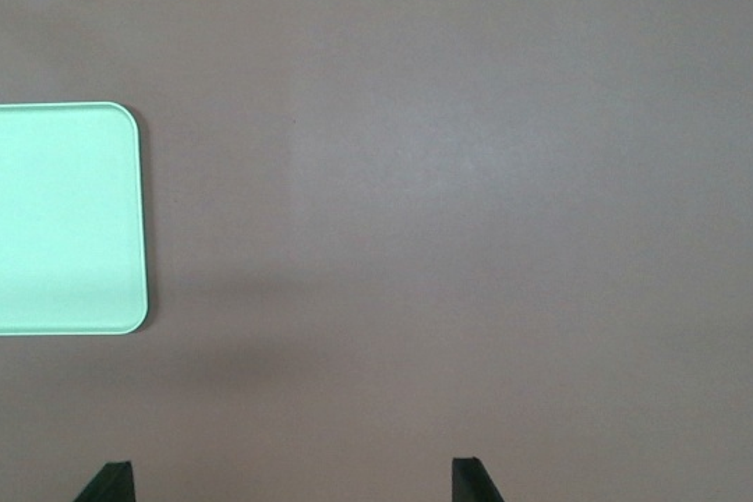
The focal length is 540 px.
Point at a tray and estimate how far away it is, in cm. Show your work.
Location: (11, 207)
Opposite edges: (11, 104), (13, 333)
Span in the image = sqrt((13 - 11)^2 + (333 - 104)^2) = 229 px
Actual span ≈ 26.7 cm
Depth = focal length * actual span / span in the image = 540 * 26.7 / 229 = 63.0 cm
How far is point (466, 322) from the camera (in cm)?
63.1
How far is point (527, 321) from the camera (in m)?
0.628
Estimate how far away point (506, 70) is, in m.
0.593
